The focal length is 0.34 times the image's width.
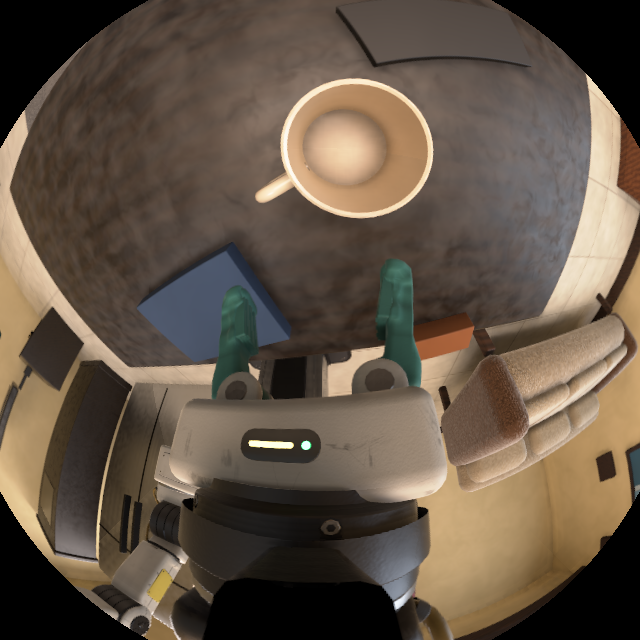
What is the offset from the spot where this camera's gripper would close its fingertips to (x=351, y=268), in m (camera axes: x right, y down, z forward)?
(0.042, -0.045, 0.142)

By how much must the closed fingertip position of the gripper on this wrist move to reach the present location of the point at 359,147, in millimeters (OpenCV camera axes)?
(40, -141, 35)

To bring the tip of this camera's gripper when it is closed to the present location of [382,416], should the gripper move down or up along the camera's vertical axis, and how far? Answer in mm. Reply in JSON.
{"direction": "down", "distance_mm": 40}

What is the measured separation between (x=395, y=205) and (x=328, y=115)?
0.12 meters

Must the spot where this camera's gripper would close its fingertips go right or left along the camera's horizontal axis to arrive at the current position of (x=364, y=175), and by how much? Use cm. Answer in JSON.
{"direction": "right", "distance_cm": 4.7}

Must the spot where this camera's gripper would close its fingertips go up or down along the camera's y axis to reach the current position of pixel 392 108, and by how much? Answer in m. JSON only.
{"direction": "up", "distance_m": 0.118}

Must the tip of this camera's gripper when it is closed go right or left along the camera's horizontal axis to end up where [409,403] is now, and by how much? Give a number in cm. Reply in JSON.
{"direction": "right", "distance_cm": 2.3}

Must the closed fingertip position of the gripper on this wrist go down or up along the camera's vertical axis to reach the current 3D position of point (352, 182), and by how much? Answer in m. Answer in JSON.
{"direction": "up", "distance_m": 0.115}

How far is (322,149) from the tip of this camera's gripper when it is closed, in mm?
144

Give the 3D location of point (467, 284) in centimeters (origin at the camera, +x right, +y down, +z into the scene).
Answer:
(22.1, -5.3, 27.3)

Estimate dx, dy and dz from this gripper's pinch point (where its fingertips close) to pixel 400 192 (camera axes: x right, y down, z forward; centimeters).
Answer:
(5.7, -6.6, 0.1)

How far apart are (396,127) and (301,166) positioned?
0.265 feet

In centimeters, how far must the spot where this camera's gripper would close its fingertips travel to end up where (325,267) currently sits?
14.9

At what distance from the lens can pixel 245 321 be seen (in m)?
0.10

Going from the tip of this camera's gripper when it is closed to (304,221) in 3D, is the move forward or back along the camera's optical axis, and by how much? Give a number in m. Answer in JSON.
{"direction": "forward", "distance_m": 0.099}

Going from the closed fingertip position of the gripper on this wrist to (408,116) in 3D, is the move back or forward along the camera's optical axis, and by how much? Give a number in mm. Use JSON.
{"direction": "back", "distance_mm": 38}

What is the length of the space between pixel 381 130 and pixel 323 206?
120 mm

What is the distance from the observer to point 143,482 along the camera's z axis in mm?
936

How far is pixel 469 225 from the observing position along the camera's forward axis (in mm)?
209

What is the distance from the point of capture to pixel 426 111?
0.12 metres
